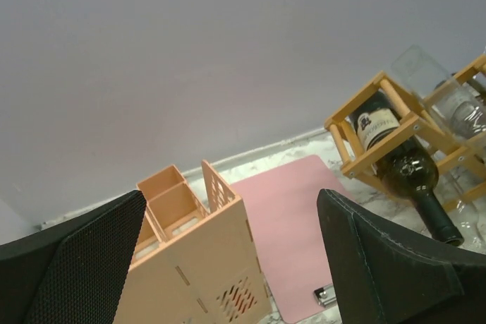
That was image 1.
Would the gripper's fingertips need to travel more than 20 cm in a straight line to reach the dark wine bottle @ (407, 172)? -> Yes.
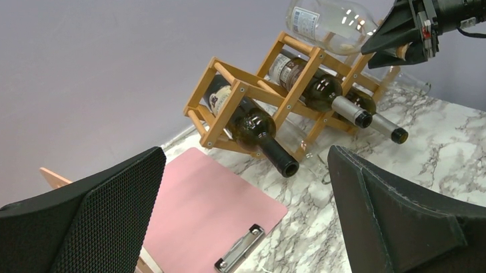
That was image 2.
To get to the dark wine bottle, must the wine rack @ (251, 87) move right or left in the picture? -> Right.
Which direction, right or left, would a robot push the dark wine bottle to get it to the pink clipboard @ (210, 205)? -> Left.
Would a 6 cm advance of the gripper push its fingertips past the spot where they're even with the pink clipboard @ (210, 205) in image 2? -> No.
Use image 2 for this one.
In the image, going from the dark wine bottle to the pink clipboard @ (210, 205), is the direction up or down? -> Down.
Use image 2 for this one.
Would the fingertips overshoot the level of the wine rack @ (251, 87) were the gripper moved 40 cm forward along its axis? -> Yes.
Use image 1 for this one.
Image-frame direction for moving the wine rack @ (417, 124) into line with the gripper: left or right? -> Left.
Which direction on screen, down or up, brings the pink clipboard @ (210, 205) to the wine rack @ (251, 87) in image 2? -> Up.
